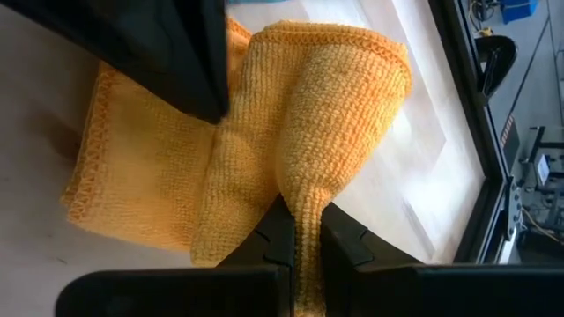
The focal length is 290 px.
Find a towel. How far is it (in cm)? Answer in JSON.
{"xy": [179, 180], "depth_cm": 11.3}
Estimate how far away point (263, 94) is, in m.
0.110
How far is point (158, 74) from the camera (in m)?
0.078
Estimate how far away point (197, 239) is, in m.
0.106
